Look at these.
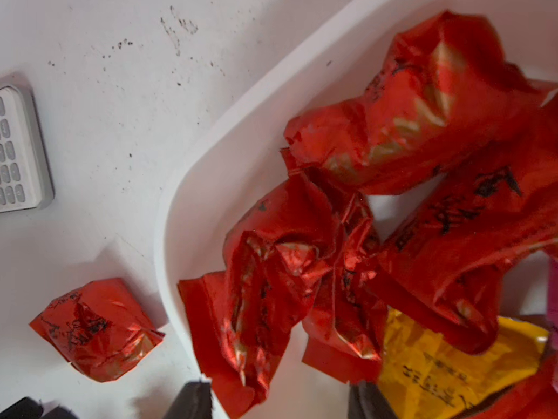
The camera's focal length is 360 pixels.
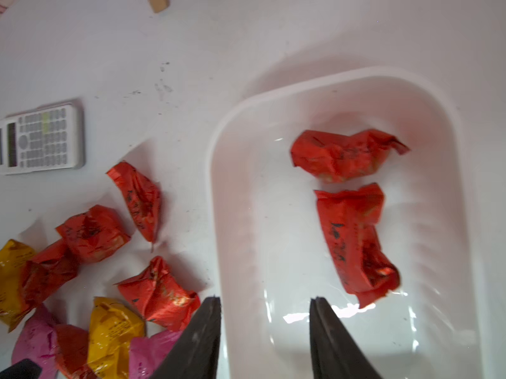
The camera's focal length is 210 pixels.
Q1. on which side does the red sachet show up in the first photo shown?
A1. right

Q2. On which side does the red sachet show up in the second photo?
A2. right

